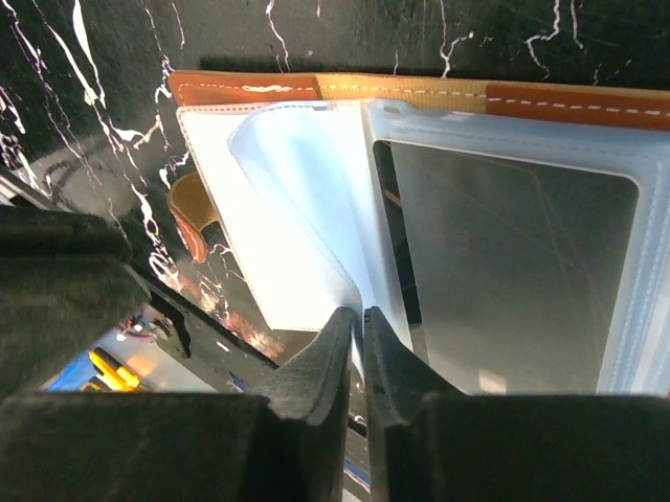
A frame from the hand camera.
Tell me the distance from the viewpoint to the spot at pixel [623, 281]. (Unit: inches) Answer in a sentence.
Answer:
It's about 3.4 inches away.
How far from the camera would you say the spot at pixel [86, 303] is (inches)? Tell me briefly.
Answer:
Roughly 3.4 inches.
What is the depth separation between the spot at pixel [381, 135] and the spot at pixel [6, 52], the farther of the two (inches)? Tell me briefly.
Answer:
4.5 inches.
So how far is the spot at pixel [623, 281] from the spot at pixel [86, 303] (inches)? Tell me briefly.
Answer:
4.1 inches
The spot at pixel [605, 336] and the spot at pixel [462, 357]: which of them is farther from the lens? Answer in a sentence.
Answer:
That's the spot at pixel [462, 357].
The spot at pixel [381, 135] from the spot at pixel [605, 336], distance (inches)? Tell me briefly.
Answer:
Approximately 2.7 inches.
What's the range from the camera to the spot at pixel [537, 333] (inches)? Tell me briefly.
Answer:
4.2 inches, roughly.
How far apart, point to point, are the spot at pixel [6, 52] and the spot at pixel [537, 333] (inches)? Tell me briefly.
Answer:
roughly 10.2 inches
